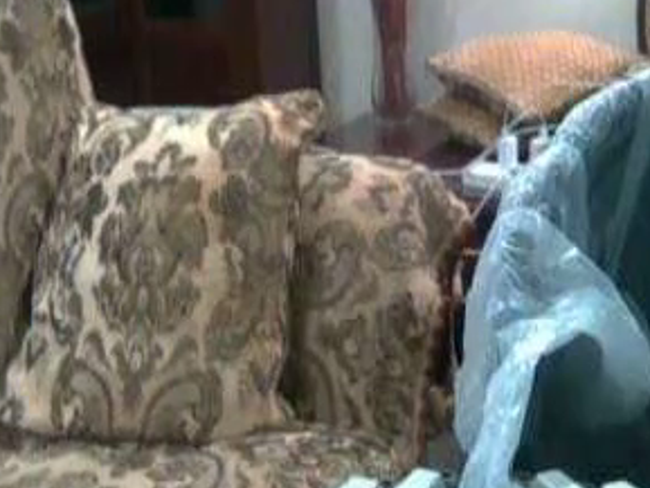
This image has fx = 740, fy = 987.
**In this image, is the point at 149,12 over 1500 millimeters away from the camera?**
Yes.

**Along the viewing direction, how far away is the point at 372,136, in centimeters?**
232.0 centimeters.

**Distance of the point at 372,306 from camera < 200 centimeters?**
Yes.

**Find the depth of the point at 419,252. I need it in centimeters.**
106.7 centimeters.

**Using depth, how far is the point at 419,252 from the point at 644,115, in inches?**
33.4 inches.

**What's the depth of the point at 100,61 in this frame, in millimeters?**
2519 millimeters.

